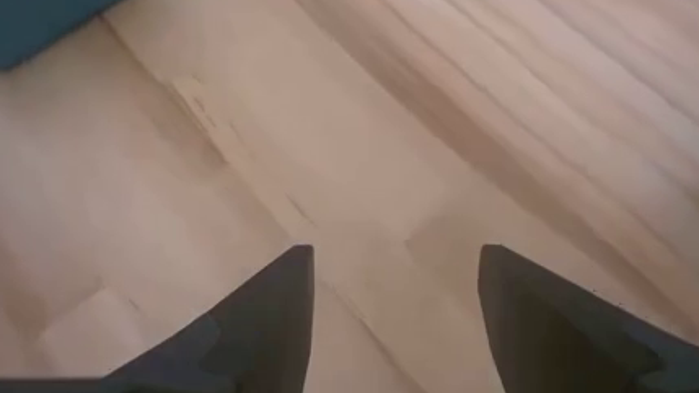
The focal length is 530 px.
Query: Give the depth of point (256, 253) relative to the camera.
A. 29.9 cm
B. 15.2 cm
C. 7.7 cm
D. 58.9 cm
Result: A.
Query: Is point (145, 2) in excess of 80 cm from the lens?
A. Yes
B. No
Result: B.
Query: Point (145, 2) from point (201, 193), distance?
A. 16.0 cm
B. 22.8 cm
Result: A.
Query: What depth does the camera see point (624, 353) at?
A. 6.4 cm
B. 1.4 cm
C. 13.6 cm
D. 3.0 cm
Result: A.
